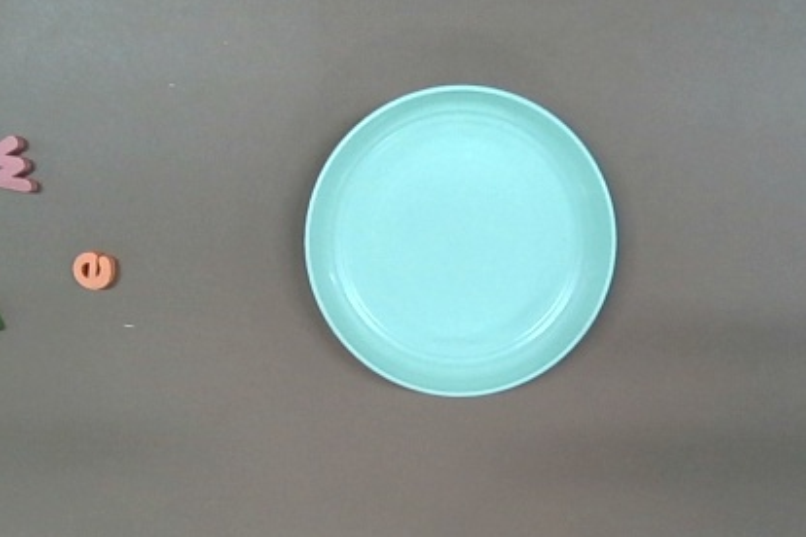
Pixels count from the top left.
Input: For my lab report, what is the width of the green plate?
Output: 199 mm
